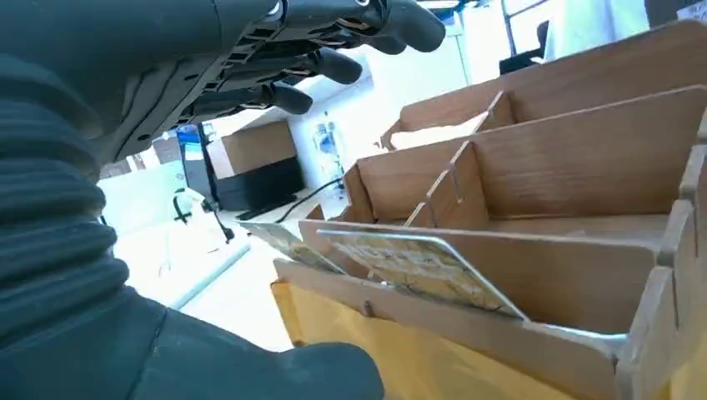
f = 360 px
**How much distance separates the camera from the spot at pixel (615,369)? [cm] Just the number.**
8.1

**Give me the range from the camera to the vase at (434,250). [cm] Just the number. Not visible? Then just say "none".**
none

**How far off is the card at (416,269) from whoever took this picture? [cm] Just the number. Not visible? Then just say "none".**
10.5

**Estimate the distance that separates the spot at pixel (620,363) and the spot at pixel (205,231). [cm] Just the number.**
52.6

